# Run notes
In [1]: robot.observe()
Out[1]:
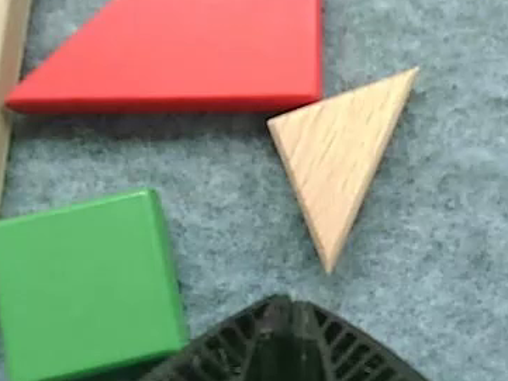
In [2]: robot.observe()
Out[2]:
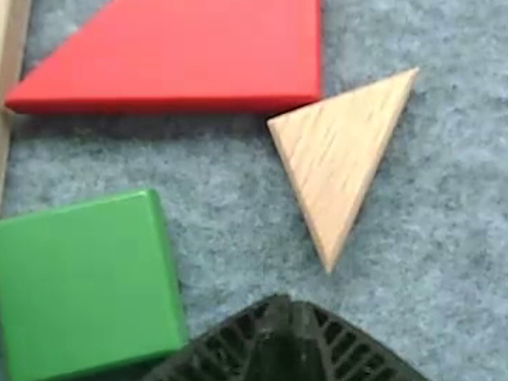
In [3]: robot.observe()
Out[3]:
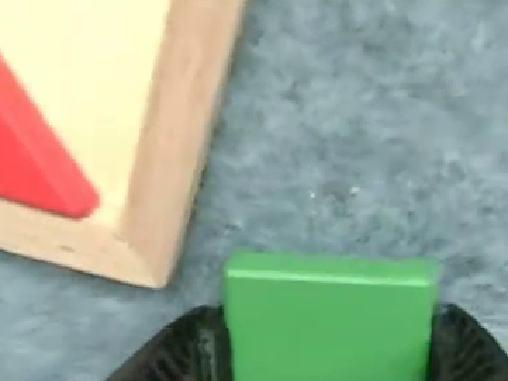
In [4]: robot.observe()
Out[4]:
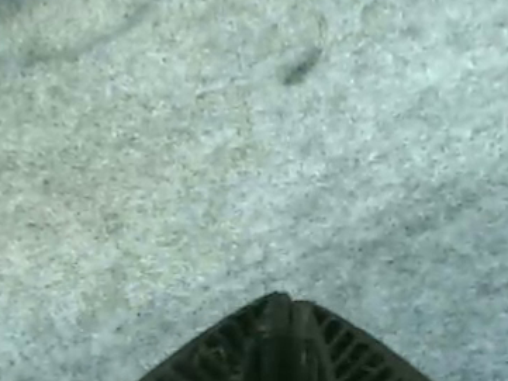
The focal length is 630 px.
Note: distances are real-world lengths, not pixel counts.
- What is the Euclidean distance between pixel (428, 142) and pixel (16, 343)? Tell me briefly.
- Around 12.7 centimeters.
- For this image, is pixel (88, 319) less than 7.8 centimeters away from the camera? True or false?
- False.
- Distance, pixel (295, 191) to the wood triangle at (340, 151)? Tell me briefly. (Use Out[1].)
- roughly 1.3 centimeters
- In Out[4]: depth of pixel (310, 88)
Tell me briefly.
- 17.1 centimeters.
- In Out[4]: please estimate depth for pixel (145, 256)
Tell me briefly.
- Depth: 17.9 centimeters.
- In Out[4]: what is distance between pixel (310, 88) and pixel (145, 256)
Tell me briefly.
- About 6.4 centimeters, straight-line.
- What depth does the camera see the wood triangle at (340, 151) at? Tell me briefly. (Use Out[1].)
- Looks like 13.0 centimeters.
